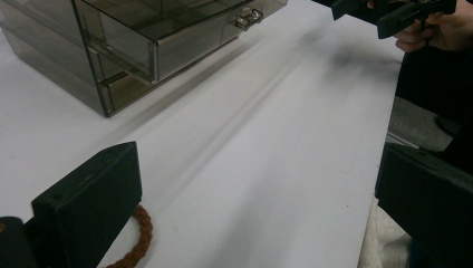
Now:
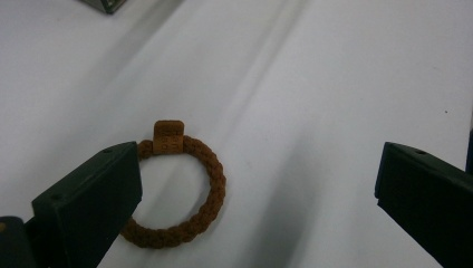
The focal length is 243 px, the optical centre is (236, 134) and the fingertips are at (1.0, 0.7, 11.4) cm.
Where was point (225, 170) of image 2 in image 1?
[155, 230]
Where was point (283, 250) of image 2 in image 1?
out of view
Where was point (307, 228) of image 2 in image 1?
out of view
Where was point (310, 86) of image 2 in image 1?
[239, 177]
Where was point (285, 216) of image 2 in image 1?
out of view
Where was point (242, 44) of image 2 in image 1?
[194, 143]
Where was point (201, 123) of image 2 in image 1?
[147, 194]
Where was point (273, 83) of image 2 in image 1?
[210, 172]
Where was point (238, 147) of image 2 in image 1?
[170, 215]
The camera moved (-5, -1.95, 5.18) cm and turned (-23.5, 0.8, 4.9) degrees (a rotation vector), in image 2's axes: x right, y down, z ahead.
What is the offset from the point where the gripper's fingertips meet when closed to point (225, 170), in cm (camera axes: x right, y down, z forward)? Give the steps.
Match in image 1: (155, 230)
Lens distortion: small
Corrected for the turn = (155, 230) rotated by (23.5, -0.8, -4.9) degrees = (161, 132)
Disparity in x = 161 - 225 = -64 px
Pixels from centre = 161 - 236 = -75 px
Depth = (focal length · move right - pixels from centre · move ahead) / disparity = (243 · (-5) - (-75) · 5.18) / (-64) = (-1215 - (-388.5)) / (-64) = -826.5 / (-64) = 12.9 cm
Right of the camera = (x - centre x) · depth / focal length = (225 - 236) · 12.9 / 243 = -0.6 cm
Down from the camera = (y - centre y) · depth / focal length = (170 - 134) · 12.9 / 243 = 1.9 cm
Offset = (right, down, depth) - fingertips = (-0.6, 1.9, 12.9) - (1.0, 0.7, 11.4) = (-1.6, 1.2, 1.5) cm
Between the fingers? maybe
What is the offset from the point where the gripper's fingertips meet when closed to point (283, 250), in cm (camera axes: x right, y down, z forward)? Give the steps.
Match in image 1: out of view, so can't triangulate
Depth by eye ≈ 12.2 cm
Right of the camera = (x - centre x) · depth / focal length = (283 - 236) · 12.2 / 243 = 2.4 cm
Down from the camera = (y - centre y) · depth / focal length = (250 - 134) · 12.2 / 243 = 5.8 cm
Offset = (right, down, depth) - fingertips = (2.4, 5.8, 12.2) - (1.0, 0.7, 11.4) = (1.4, 5.1, 0.8) cm
Between the fingers? no
